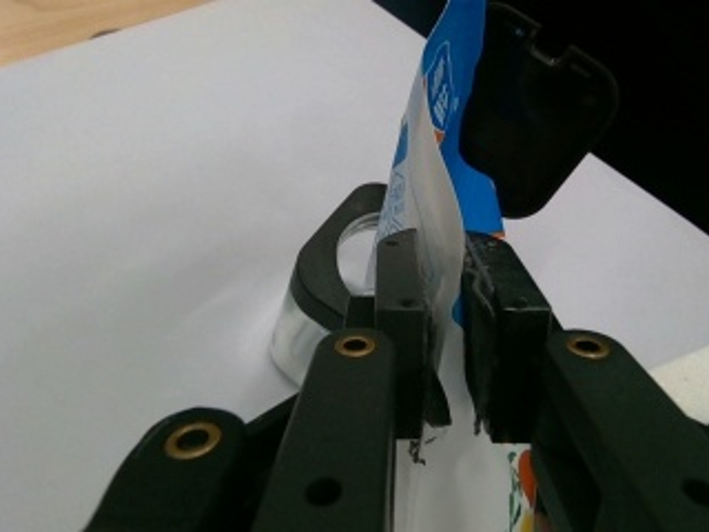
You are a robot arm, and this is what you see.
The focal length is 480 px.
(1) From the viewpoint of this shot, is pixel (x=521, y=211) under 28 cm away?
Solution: yes
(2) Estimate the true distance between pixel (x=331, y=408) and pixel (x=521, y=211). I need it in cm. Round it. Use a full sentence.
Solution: The real-world distance between pixel (x=331, y=408) and pixel (x=521, y=211) is approximately 17 cm.
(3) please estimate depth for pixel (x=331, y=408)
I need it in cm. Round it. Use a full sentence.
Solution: From where the picture was taken, pixel (x=331, y=408) is about 6 cm away.
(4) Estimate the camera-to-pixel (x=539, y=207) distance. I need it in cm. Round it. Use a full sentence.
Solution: The camera is separated from pixel (x=539, y=207) by 21 cm.
